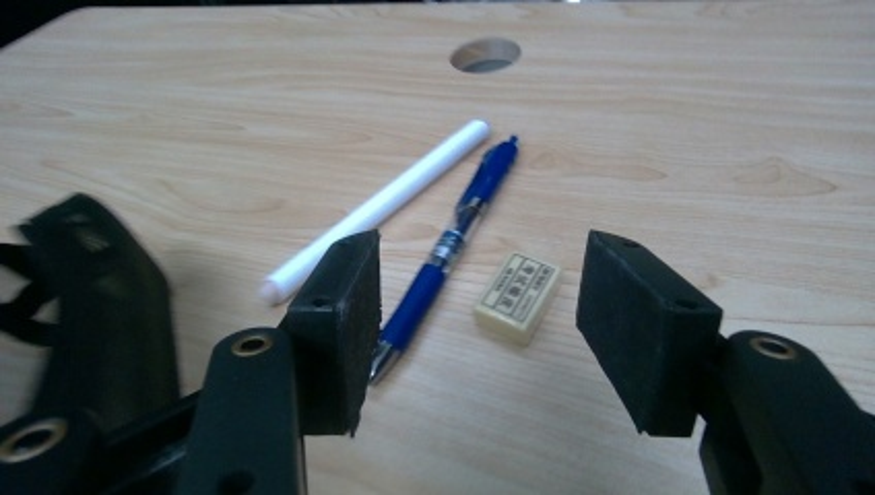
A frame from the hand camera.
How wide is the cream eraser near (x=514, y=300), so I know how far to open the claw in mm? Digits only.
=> 22
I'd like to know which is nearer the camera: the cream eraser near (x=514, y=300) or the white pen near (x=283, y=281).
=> cream eraser
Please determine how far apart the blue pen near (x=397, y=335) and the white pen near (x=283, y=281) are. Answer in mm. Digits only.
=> 60
